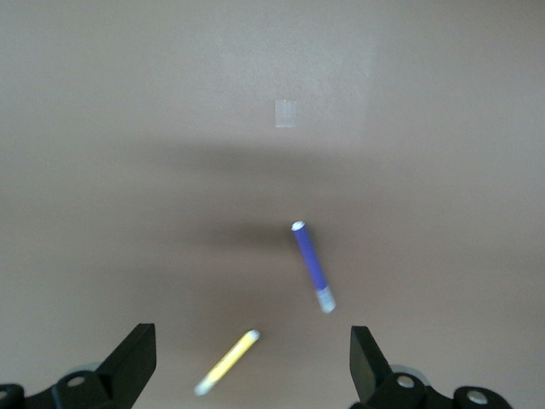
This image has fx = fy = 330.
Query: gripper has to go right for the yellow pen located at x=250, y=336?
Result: no
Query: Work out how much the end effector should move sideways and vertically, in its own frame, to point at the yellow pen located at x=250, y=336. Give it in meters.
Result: left: 0.024 m, down: 0.141 m
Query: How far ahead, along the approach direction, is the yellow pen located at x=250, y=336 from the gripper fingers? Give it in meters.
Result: 0.280 m
